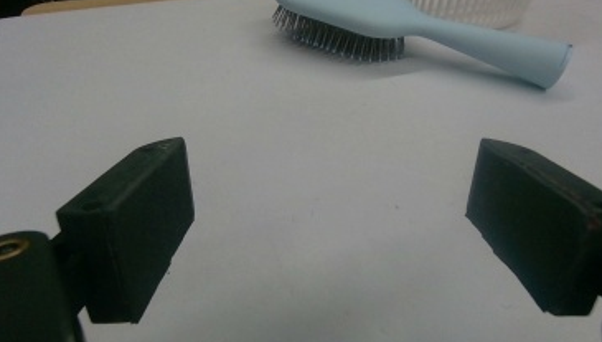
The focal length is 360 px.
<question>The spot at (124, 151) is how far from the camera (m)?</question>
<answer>The spot at (124, 151) sits about 0.200m away.</answer>
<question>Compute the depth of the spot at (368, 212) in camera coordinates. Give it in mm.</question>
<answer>The camera is 170mm from the spot at (368, 212).</answer>
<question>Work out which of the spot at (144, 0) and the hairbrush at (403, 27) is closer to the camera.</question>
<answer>The hairbrush at (403, 27), I think.</answer>
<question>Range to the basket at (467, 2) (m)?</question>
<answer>Maybe 0.289m.</answer>
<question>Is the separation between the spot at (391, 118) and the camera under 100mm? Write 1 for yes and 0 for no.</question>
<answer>0</answer>
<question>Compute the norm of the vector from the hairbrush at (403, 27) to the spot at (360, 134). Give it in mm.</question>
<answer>They're about 98mm apart.</answer>
